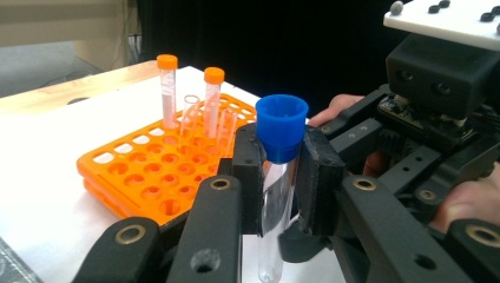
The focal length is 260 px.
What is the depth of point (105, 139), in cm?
34.0
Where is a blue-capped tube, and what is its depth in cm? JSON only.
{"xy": [282, 109], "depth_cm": 9.6}
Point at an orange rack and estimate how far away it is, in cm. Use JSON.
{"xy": [143, 172], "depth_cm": 24.6}
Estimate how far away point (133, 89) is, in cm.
46.0
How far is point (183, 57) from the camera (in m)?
1.422
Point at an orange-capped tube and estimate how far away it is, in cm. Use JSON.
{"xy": [214, 73], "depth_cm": 27.0}
